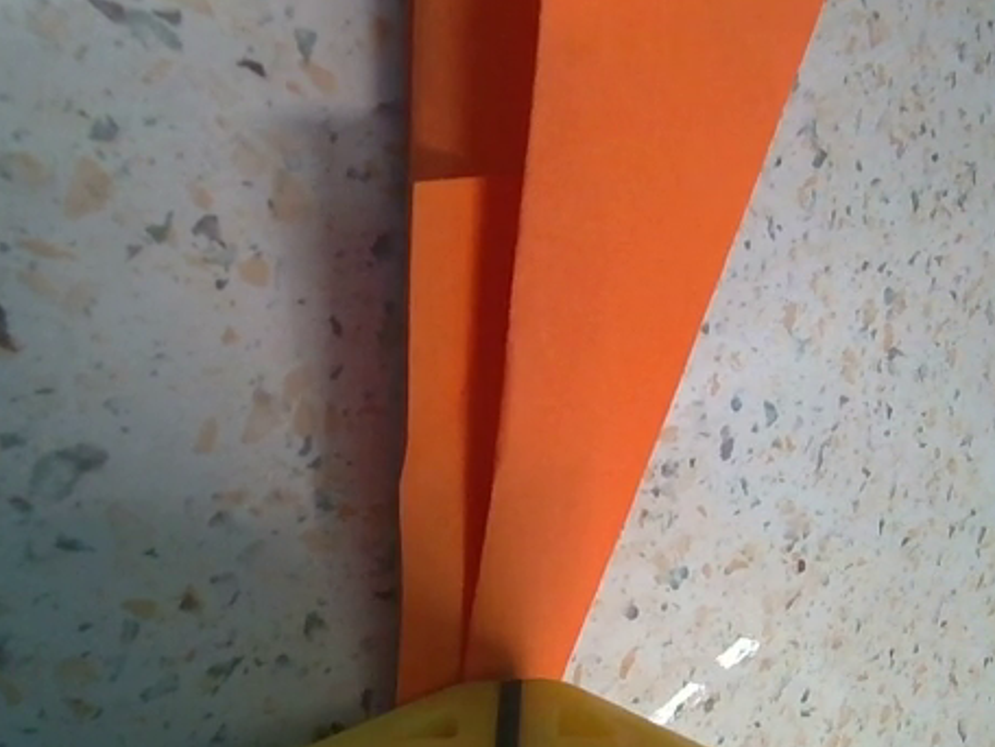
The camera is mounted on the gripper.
Input: Distance the end effector must still advance to come level with the orange paper located at (609, 40) in m? Roughly is fine. Tell me briefly.
Output: 0.03 metres ahead.
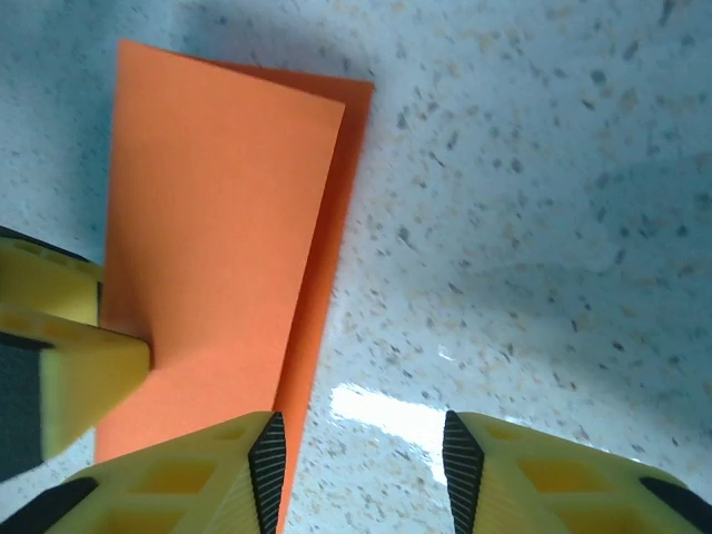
Input: Distance the end effector must still advance to come level with the orange paper sheet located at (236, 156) in m? Roughly is fine. Tell me briefly.
Output: 0.06 metres ahead.
